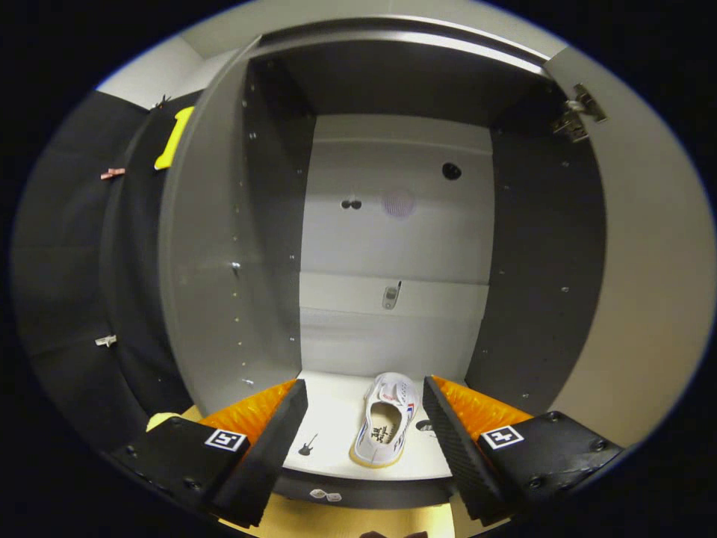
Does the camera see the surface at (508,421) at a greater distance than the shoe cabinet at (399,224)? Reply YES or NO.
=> NO
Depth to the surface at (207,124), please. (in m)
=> About 0.145 meters from the camera.
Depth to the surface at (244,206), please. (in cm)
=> Roughly 24.4 centimeters from the viewpoint.
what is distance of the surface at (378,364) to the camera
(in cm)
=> 45.3 centimeters or so.
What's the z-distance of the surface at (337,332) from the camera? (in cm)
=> The depth is 45.5 centimeters.
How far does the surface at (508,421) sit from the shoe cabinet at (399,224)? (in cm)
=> I'd say 39.2 centimeters.
